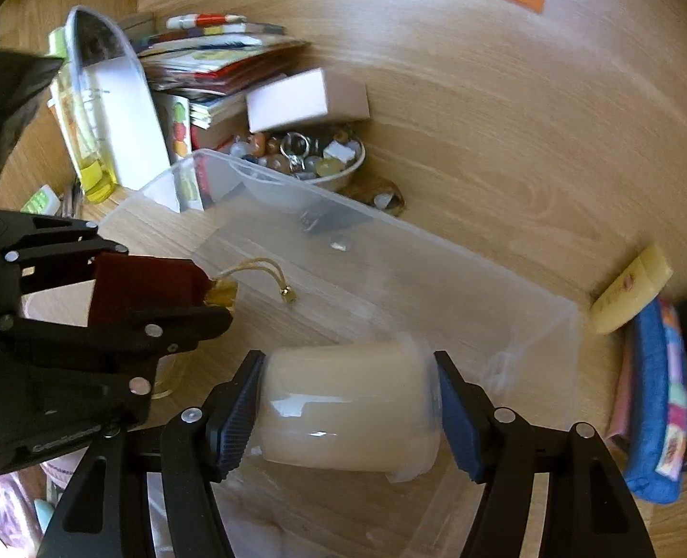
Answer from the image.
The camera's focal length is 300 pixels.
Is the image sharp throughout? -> No, somewhat soft and blurry
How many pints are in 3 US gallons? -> There are 24 US pints in 3 US gallons.
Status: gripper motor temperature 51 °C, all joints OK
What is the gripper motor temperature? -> The gripper motor temperature is 51 °C.
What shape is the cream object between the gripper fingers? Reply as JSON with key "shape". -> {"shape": "cylinder"}
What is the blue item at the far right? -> It looks like a blue fabric pouch with a colourful patterned strip.
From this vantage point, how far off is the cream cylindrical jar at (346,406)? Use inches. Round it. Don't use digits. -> Four inches.
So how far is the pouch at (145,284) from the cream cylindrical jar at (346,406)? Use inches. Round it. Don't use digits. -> Four inches.
